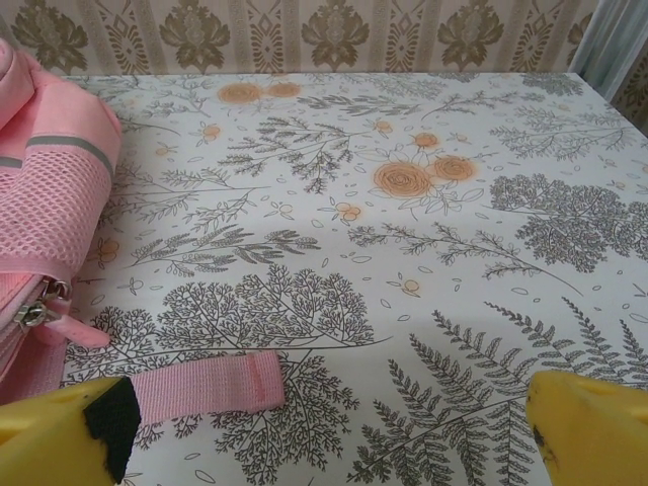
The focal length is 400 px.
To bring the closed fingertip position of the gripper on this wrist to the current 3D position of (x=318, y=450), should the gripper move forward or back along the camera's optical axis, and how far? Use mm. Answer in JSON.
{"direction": "forward", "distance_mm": 65}

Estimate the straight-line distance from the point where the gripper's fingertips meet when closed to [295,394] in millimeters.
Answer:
88

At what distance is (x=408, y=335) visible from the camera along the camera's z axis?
0.195 m

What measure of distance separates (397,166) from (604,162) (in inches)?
6.28

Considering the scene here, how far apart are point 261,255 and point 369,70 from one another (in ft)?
0.961

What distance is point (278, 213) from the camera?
9.96 inches

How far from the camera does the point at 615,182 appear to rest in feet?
0.918

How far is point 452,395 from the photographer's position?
0.572 feet

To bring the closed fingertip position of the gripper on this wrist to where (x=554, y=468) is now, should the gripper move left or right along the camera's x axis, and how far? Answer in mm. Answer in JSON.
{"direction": "right", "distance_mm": 48}

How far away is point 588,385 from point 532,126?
30.5 cm

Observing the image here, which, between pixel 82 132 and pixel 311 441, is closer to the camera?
pixel 311 441

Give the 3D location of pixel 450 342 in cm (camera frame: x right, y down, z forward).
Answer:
(6.0, 4.9, 19.2)

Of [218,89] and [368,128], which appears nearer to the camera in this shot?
[368,128]

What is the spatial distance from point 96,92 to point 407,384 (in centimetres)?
36.7

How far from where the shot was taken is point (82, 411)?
0.244ft

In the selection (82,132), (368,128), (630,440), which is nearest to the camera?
(630,440)

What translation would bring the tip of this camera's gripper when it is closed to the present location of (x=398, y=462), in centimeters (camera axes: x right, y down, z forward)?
(2.7, 5.2, 6.3)

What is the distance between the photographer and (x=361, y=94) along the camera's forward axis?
362 millimetres

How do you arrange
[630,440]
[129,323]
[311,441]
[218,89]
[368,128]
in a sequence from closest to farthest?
[630,440]
[311,441]
[129,323]
[368,128]
[218,89]

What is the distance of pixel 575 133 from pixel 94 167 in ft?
1.160

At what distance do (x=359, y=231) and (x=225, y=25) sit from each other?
0.926 feet

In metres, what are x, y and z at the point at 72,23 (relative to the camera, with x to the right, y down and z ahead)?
(-0.248, -0.213, 0.381)

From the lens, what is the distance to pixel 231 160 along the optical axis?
11.45 inches

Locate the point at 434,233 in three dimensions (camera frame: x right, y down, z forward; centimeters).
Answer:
(6.6, -0.6, 24.3)

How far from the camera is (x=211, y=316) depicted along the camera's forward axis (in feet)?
0.658

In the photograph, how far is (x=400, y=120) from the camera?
0.333 meters

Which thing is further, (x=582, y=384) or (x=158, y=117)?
(x=158, y=117)
